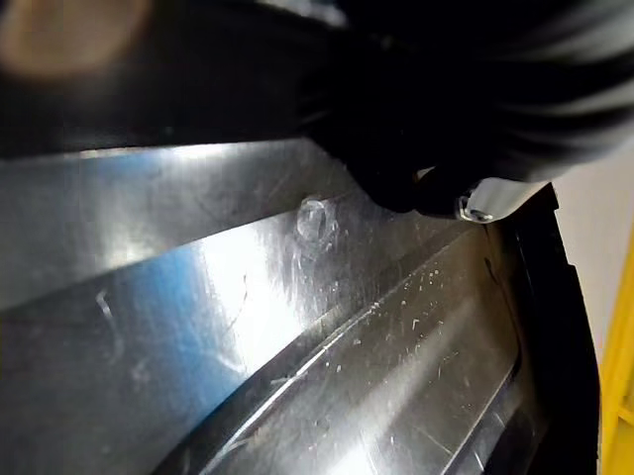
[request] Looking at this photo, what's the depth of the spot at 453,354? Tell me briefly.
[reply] It's 11.7 centimeters away.
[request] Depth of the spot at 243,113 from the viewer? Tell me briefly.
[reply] It's about 6.7 centimeters away.
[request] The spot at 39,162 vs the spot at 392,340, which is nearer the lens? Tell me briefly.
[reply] I'd say the spot at 39,162.
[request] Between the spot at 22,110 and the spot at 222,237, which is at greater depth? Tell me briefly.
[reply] It's the spot at 222,237.
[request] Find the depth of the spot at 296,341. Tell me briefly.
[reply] I'd estimate 7.3 centimeters.
